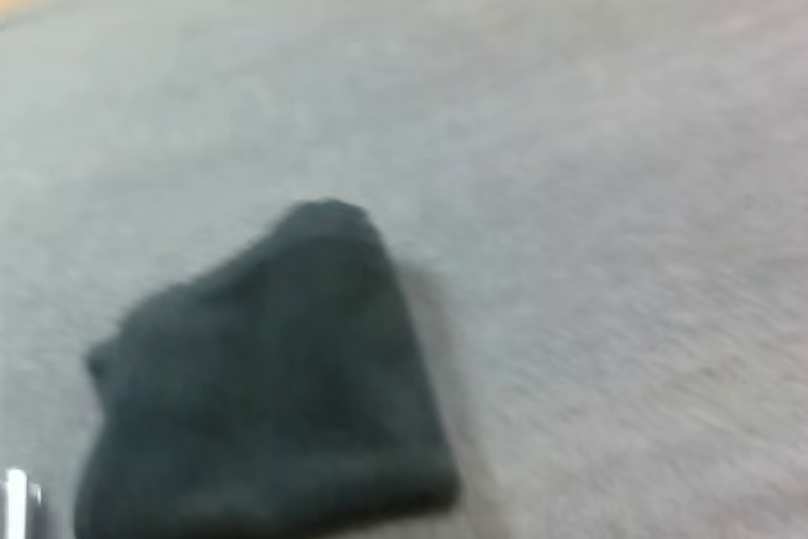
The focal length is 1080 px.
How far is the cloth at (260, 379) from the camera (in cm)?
41.4
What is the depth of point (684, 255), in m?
0.442
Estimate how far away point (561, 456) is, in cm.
39.3
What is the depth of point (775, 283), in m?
0.422
